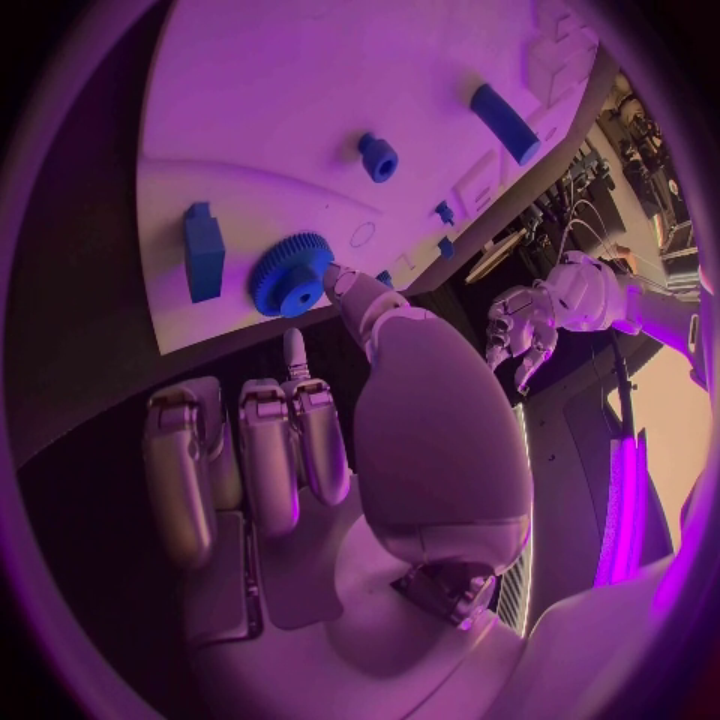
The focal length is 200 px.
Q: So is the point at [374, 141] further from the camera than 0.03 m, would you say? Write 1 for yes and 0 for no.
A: 1
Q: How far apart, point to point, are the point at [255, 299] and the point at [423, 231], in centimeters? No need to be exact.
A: approx. 19 cm
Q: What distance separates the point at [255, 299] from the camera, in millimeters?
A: approx. 117 mm
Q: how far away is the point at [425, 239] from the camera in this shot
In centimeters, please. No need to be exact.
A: approx. 24 cm
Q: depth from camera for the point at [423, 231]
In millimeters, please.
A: approx. 213 mm
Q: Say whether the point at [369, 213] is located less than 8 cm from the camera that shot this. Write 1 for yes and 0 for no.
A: 0
